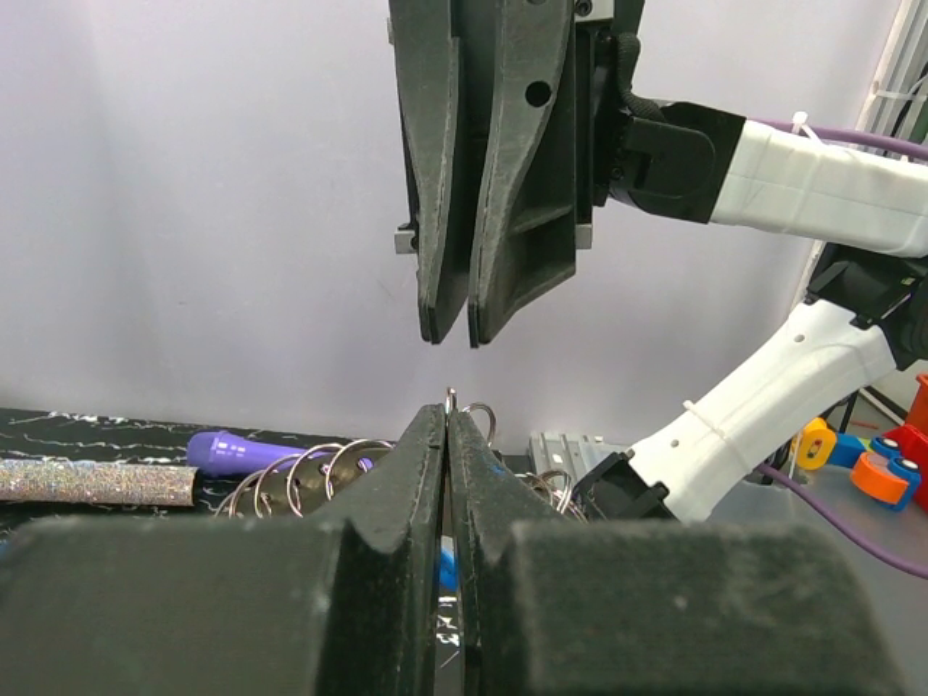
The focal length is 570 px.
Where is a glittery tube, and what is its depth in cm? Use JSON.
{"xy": [26, 479], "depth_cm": 54.2}
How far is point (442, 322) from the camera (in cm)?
17.0
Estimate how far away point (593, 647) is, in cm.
3.2
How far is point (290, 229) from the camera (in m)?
0.630
